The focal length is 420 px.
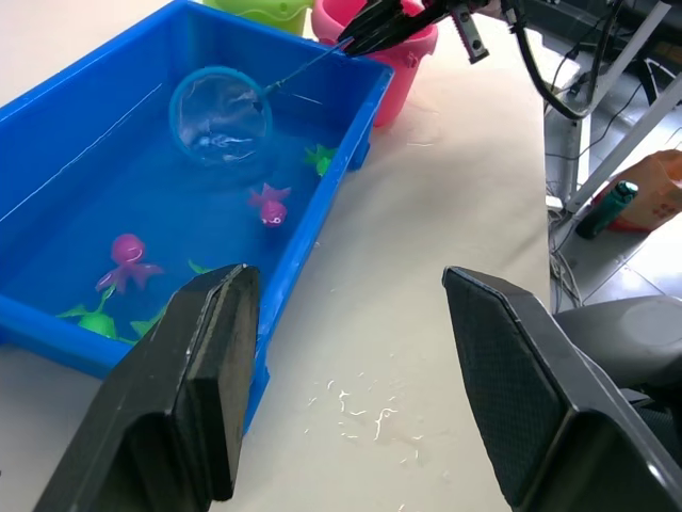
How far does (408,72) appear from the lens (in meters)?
0.358

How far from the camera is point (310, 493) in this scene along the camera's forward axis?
0.211 metres

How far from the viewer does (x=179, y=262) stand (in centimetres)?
25.9

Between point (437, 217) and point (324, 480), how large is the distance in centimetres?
22.6

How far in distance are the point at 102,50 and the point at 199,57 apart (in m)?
0.103

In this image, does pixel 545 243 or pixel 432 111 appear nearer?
pixel 545 243

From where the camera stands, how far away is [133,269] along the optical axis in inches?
9.65

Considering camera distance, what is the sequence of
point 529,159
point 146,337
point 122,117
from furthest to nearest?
1. point 529,159
2. point 122,117
3. point 146,337

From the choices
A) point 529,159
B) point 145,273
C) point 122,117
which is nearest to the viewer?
point 145,273

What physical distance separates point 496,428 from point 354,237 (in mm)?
255

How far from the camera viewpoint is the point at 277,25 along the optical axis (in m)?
0.366

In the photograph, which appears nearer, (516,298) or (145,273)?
(516,298)

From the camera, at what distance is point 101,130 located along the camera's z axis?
29.2cm

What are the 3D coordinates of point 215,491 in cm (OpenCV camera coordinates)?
(-1.9, 3.7, 6.5)

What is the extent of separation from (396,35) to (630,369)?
382 millimetres

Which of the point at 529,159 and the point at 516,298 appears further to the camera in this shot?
the point at 529,159

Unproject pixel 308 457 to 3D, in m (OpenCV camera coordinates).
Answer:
(-0.017, 0.107, 0.222)

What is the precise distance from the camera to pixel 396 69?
348 mm

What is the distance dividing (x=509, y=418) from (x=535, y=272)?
0.303 m

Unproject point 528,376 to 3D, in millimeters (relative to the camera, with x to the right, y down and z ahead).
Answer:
(28, 18, 62)

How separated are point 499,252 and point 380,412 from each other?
17.7 centimetres

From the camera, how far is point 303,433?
9.00 inches

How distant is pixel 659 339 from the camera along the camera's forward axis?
1.307 ft
